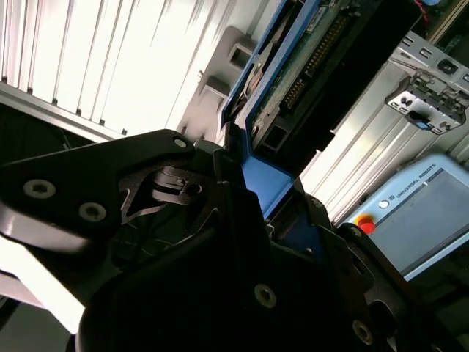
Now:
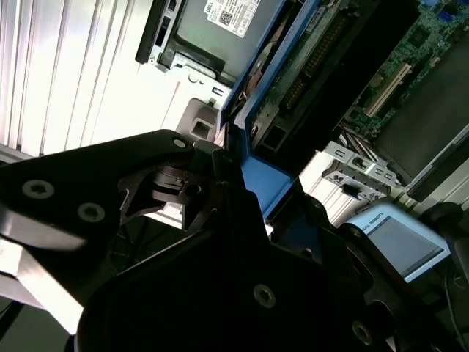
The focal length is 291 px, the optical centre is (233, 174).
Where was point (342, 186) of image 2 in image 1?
[408, 114]
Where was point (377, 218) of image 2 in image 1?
[427, 171]
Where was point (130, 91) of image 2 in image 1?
[158, 19]
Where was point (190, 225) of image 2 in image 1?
on the gripper
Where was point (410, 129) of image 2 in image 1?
out of view
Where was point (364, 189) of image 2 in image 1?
[435, 117]
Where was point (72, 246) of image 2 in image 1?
on the gripper
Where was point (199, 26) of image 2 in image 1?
out of view
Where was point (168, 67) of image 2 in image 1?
out of view
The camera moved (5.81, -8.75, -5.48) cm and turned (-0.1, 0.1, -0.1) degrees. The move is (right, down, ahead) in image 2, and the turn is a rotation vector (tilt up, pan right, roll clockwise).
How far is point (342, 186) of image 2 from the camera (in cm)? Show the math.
Same point in image 1: (408, 114)
Lens distortion: small
Without the rotation = (408, 114) rotated by (0.1, -0.1, 0.1) degrees = (407, 114)
Parallax in y = 114 − 186 = -72 px
Pixels from centre = 114 − 174 = -60 px
Depth = (focal length × move down − pixels from centre × move ahead) ÷ parallax = (291 × (-8.75) − (-60) × (-5.48)) ÷ (-72) = (-2546.25 − 328.8) ÷ (-72) = -2875.05 ÷ (-72) = 39.9 cm
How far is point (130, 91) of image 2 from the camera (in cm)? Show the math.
Same point in image 1: (158, 19)
Lens distortion: small
Without the rotation = (158, 19) rotated by (0.1, -0.1, 0.1) degrees = (158, 18)
Parallax in y = 18 − 91 = -73 px
Pixels from centre = 18 − 174 = -156 px
Depth = (focal length × move down − pixels from centre × move ahead) ÷ parallax = (291 × (-8.75) − (-156) × (-5.48)) ÷ (-73) = (-2546.25 − 854.88) ÷ (-73) = -3401.13 ÷ (-73) = 46.6 cm
